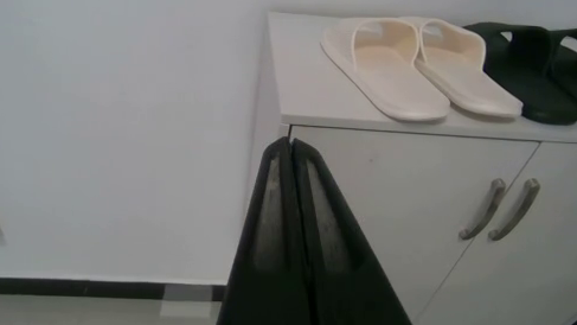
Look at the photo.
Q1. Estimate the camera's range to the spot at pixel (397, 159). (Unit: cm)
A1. About 33.7 cm from the camera.

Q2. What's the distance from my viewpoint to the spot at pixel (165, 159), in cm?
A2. Maybe 61.5 cm.

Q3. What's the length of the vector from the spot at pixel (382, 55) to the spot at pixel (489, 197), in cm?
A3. Roughly 17.1 cm in a straight line.

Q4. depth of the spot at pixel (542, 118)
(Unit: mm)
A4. About 348 mm from the camera.

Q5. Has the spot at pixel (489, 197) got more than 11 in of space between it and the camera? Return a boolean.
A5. True

